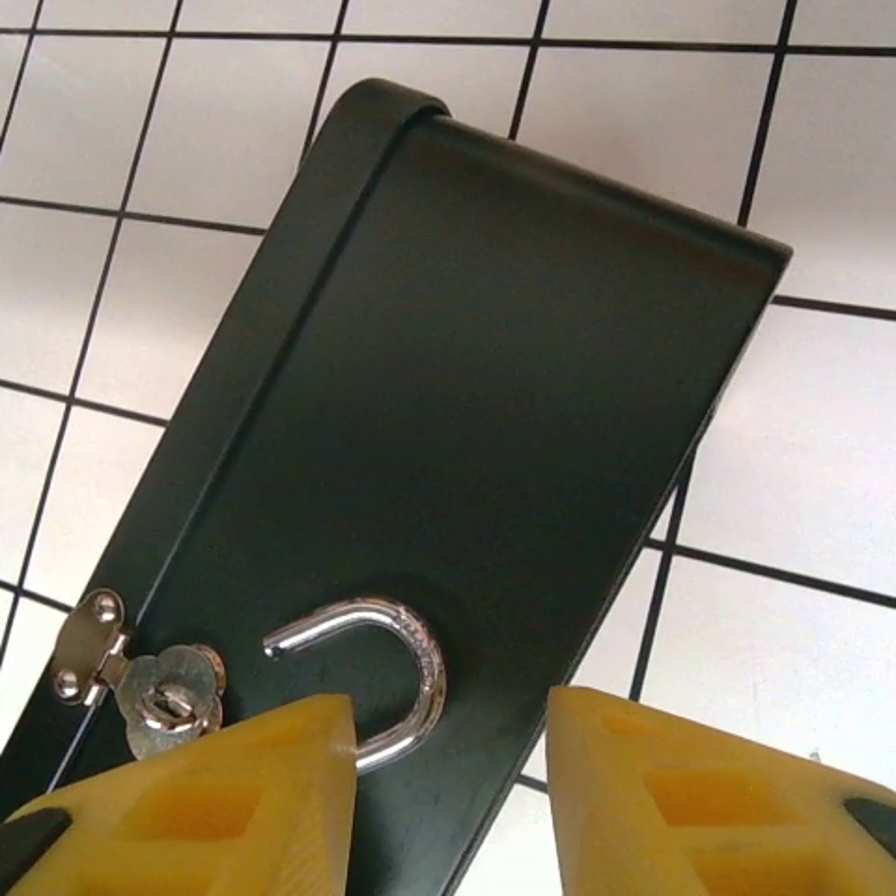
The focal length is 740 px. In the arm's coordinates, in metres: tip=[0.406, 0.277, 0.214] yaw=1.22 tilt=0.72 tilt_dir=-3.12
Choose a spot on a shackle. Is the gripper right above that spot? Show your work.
Shackle: pixel (430, 680)
Where the gripper would land: (494, 702)
Error right in the picture ≈ -0.010 m
Error up in the picture ≈ 0.003 m
Picture right, in the arm's axes = (cos(yaw), sin(yaw)) = (cos(1.22), sin(1.22)) = (0.344, 0.939)
Picture up, in the arm's axes = (-sin(yaw), cos(yaw)) = (-0.939, 0.344)
Move = error right × picture right + error up × picture up = -0.010 × (0.344, 0.939) + 0.003 × (-0.939, 0.344) = (-0.006, -0.008) m
Goal = tip + move = (0.406, 0.277) + (-0.006, -0.008) = (0.400, 0.269) m
Length of the move = √((-0.006)² + (-0.008)²) = 0.010 m
Lined up (within 0.02 m)? 0.010 < 0.02, so yes
